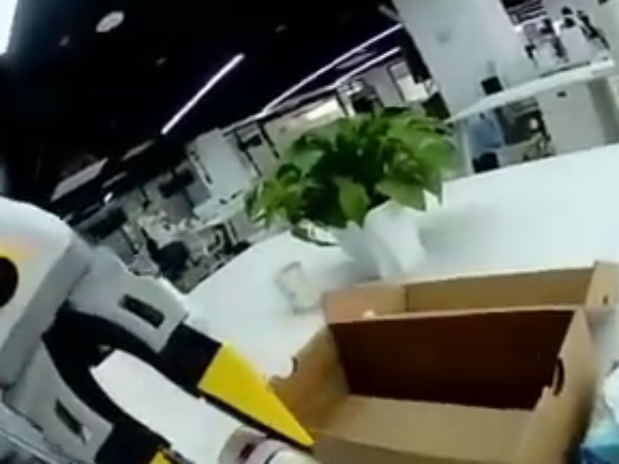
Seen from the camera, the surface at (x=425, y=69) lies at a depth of 5.70 m.
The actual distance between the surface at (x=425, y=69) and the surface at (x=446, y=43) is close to 0.56 m.
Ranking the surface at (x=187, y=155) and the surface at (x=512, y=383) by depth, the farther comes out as the surface at (x=187, y=155).
